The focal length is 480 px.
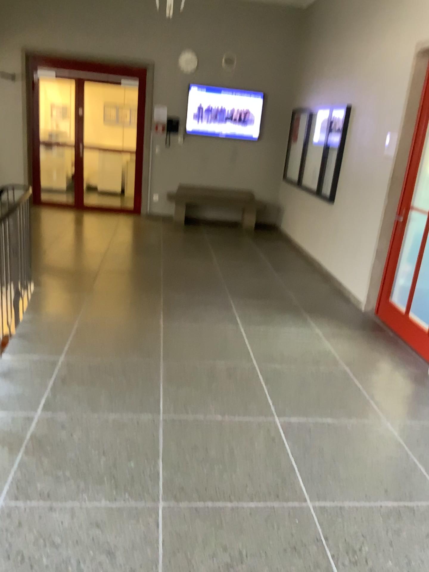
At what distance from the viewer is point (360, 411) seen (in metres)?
2.94

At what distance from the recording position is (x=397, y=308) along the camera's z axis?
432 centimetres

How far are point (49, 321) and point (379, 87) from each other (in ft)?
12.3

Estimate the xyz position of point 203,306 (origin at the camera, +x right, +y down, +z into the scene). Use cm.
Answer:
(-9, 24, 432)

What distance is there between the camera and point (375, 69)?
4.75m

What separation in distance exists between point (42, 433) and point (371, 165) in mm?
3887

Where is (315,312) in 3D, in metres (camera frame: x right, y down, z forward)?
(0.94, 0.31, 4.44)

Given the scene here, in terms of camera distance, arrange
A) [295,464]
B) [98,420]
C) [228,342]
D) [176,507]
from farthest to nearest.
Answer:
[228,342]
[98,420]
[295,464]
[176,507]

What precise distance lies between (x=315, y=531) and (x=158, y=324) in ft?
7.07

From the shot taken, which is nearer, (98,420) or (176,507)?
(176,507)

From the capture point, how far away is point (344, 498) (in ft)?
7.32

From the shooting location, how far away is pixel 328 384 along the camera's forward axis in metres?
3.22

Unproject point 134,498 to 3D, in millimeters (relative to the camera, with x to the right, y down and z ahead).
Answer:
(-351, 964, 2113)

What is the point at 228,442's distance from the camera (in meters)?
2.54

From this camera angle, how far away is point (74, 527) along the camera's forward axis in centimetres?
194

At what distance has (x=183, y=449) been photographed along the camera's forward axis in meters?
2.45

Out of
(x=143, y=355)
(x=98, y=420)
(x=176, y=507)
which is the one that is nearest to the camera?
(x=176, y=507)

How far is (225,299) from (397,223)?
175 cm

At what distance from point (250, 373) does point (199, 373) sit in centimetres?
35

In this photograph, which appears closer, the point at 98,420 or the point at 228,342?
the point at 98,420

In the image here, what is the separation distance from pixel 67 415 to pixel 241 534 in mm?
1158

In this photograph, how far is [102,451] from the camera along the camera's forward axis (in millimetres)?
2379
